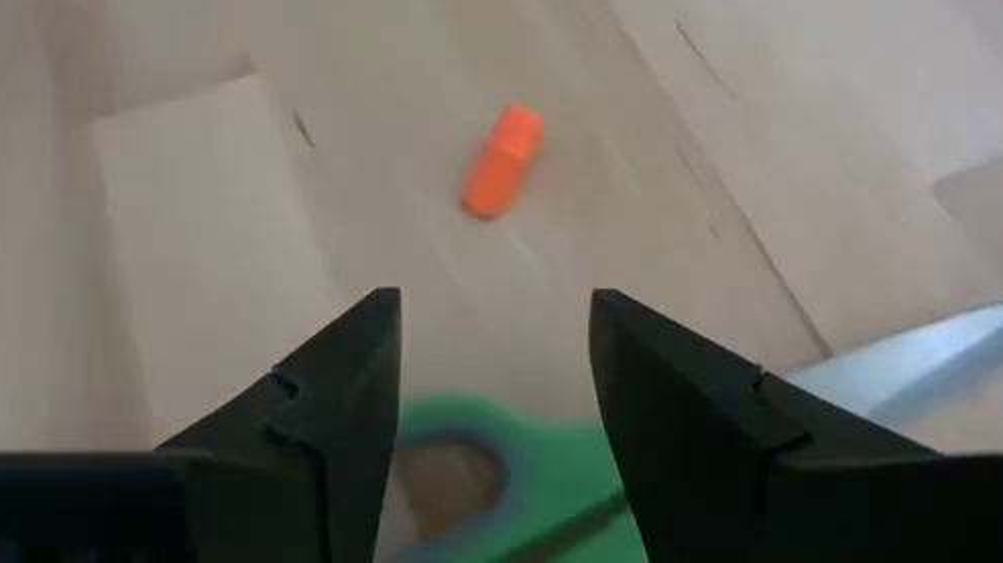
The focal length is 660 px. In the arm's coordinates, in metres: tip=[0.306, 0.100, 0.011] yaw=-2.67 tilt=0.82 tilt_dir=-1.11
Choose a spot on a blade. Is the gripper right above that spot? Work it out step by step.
Blade: at (955, 348)
Going straight down, the gripper lands at: (490, 347)
Error right in the picture ≈ 0.093 m
Error up in the picture ≈ 0.000 m
Picture right, in the arm's axes = (cos(yaw), sin(yaw)) = (cos(-2.67), sin(-2.67)) = (-0.891, -0.454)
Picture up, in the arm's axes = (-sin(yaw), cos(yaw)) = (0.454, -0.891)
Move = error right × picture right + error up × picture up = 0.093 × (-0.891, -0.454) + 0.000 × (0.454, -0.891) = (-0.083, -0.042) m
New position = tip + move = (0.306, 0.100) + (-0.083, -0.042) = (0.223, 0.058) m
Distance to move = √((-0.083)² + (-0.042)²) = 0.093 m
Lined up (within 0.02 m)? 0.093 ≥ 0.02, so no
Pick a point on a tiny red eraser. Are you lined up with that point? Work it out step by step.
Tiny red eraser: at (503, 163)
Going straight down, the gripper lands at: (490, 347)
Error right in the picture ≈ 0.003 m
Error up in the picture ≈ 0.039 m
Picture right, in the arm's axes = (cos(yaw), sin(yaw)) = (cos(-2.67), sin(-2.67)) = (-0.891, -0.454)
Picture up, in the arm's axes = (-sin(yaw), cos(yaw)) = (0.454, -0.891)
Move = error right × picture right + error up × picture up = 0.003 × (-0.891, -0.454) + 0.039 × (0.454, -0.891) = (0.015, -0.036) m
New position = tip + move = (0.306, 0.100) + (0.015, -0.036) = (0.321, 0.064) m
Distance to move = √(0.015² + (-0.036)²) = 0.039 m
Lined up (within 0.02 m)? 0.039 ≥ 0.02, so no
